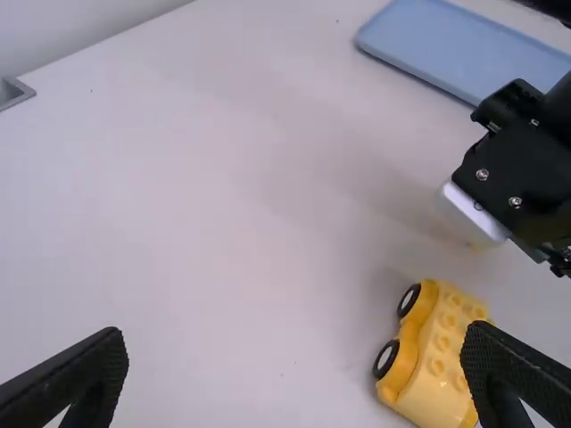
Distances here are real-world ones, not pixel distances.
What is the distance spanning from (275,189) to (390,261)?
115 millimetres

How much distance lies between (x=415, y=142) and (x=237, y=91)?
20.1 cm

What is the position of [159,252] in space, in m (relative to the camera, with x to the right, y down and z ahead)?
(-0.097, 0.026, 0.250)

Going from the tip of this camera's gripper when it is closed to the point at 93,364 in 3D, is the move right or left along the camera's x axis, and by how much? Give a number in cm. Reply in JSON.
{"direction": "left", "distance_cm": 4.6}

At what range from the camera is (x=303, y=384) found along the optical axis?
0.219 meters

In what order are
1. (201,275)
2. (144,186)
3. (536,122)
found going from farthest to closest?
(144,186) > (201,275) > (536,122)

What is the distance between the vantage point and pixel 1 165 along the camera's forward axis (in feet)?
0.872

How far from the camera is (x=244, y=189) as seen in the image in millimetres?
298

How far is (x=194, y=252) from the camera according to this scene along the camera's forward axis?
0.256 m

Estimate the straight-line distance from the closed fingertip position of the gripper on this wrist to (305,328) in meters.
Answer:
0.151

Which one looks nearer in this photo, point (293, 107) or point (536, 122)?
point (536, 122)

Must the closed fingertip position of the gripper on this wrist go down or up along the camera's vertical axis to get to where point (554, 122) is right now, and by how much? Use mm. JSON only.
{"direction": "up", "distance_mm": 85}

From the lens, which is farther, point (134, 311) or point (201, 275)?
point (201, 275)

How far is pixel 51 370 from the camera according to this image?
6.8 cm

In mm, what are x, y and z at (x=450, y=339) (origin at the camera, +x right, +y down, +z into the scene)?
(97, 75, 213)

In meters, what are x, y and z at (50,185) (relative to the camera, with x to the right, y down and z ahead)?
(-0.186, -0.024, 0.264)

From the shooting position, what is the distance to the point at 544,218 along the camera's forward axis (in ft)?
0.549

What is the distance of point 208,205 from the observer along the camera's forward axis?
0.925 ft

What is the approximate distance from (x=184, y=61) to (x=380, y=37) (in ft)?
0.930

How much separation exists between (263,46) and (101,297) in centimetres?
34.8

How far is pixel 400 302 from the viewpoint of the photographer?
0.859 ft

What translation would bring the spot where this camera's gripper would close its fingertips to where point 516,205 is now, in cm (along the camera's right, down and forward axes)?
(11.0, -4.0, 7.6)

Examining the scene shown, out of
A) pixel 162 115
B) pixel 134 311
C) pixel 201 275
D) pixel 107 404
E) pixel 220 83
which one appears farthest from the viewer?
pixel 220 83

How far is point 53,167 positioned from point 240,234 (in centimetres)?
15.8

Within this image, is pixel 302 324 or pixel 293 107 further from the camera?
pixel 293 107

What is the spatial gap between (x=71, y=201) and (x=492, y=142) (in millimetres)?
285

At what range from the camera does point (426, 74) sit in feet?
1.462
